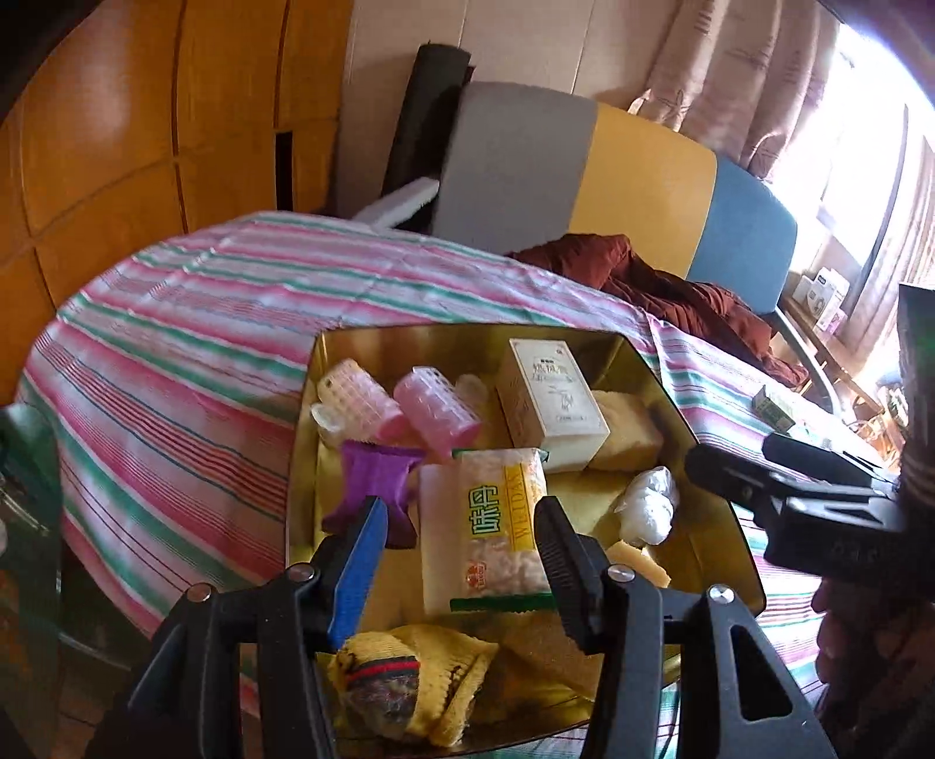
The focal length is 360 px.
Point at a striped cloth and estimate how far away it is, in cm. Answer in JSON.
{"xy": [167, 375], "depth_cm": 26.8}
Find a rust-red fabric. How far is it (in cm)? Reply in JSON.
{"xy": [709, 312], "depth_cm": 52.9}
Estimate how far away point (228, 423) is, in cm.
24.8
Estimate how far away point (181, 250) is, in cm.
44.5
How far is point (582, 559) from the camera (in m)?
0.082
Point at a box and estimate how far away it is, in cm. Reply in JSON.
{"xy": [550, 407], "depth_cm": 23.4}
